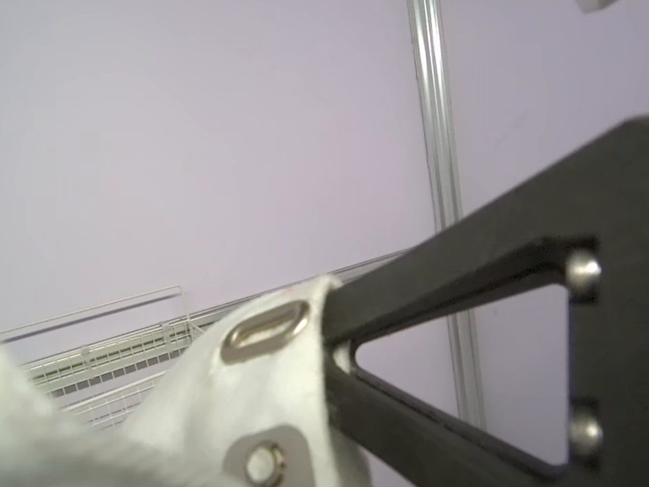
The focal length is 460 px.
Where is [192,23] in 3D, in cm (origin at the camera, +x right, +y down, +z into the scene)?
(-15.9, -24.0, 56.1)

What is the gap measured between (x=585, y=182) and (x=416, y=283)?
3.0 centimetres

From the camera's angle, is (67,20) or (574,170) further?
(67,20)

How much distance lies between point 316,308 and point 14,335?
1.621 feet

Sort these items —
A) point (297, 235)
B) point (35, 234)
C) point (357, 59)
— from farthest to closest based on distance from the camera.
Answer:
point (357, 59) → point (297, 235) → point (35, 234)

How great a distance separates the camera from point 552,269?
76 millimetres

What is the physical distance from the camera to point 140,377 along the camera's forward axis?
0.52m

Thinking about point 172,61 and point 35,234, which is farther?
point 172,61

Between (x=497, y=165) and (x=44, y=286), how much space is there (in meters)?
0.61

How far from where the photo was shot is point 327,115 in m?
0.66

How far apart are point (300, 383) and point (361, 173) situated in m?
0.62

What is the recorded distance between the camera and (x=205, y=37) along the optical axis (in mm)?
568

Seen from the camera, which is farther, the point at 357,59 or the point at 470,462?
the point at 357,59

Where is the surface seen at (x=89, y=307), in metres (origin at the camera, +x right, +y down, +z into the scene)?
(-0.266, 0.068, 0.494)

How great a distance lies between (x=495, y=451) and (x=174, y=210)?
20.45 inches

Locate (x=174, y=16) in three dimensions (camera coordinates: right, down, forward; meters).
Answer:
(-0.177, -0.243, 0.549)

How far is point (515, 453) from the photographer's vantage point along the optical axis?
7.5 cm

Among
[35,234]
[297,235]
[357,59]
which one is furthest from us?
[357,59]

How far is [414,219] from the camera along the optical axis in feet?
2.44

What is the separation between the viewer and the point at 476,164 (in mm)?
721

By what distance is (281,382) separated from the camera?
0.09m

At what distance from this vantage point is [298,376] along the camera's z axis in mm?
89

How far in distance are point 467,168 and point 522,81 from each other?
0.14 meters
